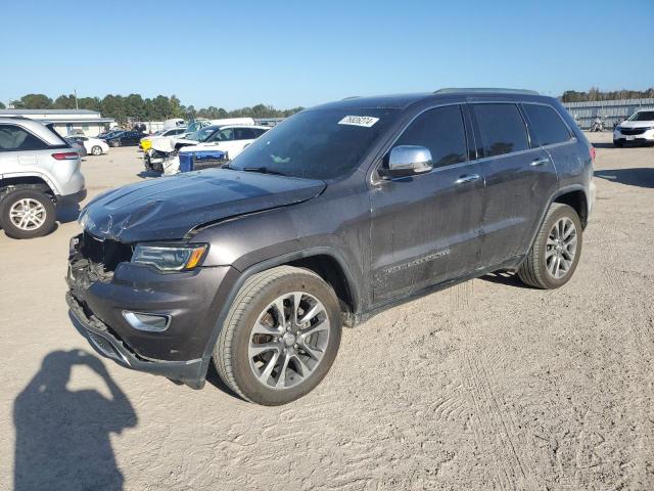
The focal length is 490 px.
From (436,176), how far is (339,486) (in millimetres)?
2178

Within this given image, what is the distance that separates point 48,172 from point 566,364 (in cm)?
760

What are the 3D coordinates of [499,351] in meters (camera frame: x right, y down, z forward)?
(1.27, 0.78, 3.63)

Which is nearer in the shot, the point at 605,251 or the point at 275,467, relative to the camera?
the point at 275,467

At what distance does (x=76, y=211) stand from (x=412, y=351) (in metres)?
8.98

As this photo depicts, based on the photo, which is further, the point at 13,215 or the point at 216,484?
the point at 13,215

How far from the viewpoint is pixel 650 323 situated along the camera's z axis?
3.97 m

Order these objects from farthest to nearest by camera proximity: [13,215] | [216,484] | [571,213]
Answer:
[13,215] > [571,213] > [216,484]

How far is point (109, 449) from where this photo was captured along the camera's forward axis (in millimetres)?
2643

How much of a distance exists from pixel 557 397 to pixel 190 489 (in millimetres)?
2181

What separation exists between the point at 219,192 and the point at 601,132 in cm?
4273

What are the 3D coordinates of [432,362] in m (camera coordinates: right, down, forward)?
(0.75, 0.83, 3.49)

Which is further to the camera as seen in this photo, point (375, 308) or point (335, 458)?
point (375, 308)

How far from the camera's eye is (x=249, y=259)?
8.86 ft

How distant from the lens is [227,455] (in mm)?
2590

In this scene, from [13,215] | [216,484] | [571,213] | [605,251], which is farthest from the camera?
[13,215]

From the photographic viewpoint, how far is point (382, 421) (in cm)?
282

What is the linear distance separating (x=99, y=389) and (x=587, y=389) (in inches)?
123

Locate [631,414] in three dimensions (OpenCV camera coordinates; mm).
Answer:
(1737, 966, 2814)

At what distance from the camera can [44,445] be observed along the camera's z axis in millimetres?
2680

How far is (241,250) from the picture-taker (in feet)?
8.77

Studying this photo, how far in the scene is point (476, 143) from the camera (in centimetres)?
391

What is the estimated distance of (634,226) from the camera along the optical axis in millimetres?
7320
